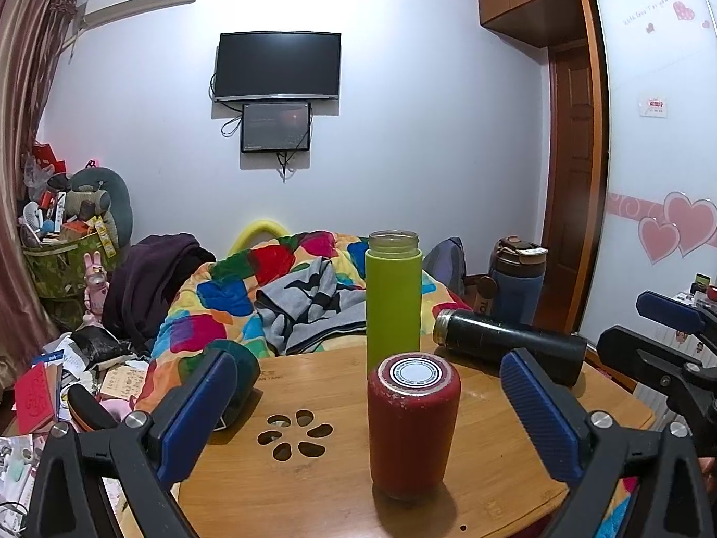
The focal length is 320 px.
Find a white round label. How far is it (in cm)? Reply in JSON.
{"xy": [414, 369], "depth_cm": 19.6}
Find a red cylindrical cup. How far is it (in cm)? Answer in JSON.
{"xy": [414, 427], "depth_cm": 17.3}
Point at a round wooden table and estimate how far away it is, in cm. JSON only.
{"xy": [316, 523], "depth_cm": 18.7}
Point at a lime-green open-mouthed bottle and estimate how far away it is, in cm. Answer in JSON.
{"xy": [392, 307], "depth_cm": 33.9}
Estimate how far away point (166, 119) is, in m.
1.504
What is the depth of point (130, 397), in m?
0.518
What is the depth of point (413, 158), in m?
2.053
